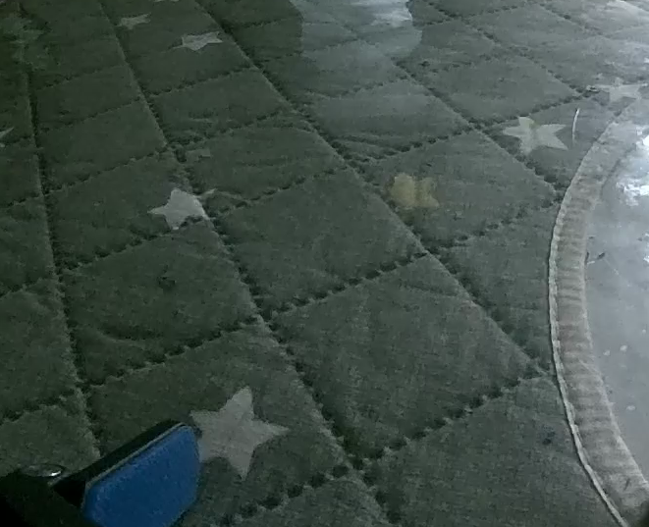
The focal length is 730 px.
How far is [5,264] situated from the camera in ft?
0.745

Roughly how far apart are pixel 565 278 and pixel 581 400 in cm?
4.6

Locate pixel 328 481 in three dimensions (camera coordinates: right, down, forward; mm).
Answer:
(0, 48, 154)

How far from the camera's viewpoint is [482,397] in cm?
16.8

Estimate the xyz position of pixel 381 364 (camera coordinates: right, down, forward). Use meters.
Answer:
(0.014, 0.025, 0.180)

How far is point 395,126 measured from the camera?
0.275 meters

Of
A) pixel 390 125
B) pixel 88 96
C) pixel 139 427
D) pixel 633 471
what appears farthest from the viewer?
pixel 88 96

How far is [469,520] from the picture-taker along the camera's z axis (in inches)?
5.60

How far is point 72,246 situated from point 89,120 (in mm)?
95

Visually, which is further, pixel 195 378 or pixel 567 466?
pixel 195 378

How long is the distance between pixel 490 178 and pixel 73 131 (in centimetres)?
17.7

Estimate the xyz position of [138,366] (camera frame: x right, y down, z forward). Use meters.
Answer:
(-0.049, 0.027, 0.186)

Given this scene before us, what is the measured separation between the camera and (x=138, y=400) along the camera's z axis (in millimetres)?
177

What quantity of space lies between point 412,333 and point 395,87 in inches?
5.78

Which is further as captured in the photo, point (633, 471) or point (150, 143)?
point (150, 143)

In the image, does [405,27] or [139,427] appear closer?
[139,427]

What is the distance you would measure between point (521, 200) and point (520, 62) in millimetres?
114

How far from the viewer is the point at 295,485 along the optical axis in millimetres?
154

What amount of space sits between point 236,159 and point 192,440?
0.141 m

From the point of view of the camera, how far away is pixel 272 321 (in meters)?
0.196

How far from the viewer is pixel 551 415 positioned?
16.2cm

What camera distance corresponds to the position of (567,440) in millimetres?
155

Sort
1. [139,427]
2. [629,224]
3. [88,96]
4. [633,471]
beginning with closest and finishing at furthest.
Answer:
1. [633,471]
2. [139,427]
3. [629,224]
4. [88,96]
